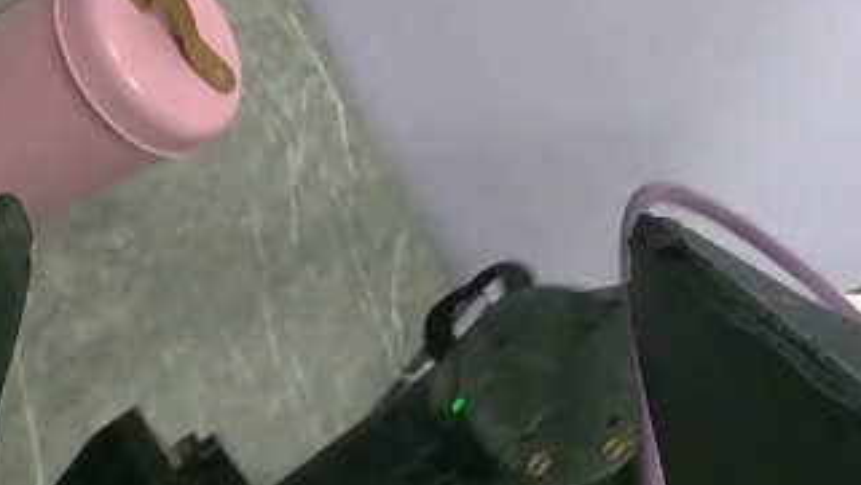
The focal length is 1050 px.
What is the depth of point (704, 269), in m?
0.118
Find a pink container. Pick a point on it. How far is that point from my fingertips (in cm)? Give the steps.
Where the fingertips would meet: pixel (324, 230), depth ≈ 14.9 cm
Pink container: pixel (87, 84), depth ≈ 46.4 cm
Ahead = object depth - fingertip depth = 46.4 - 14.9 = 31.5 cm
Right of the fingertips ≈ -11.7 cm
Down from the fingertips ≈ -2.7 cm
Total distance = √(ahead² + right² + down²) = √(31.5² + (-11.7)² + (-2.7)²) = 33.7 cm
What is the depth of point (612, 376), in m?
0.295
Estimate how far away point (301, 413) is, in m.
0.732
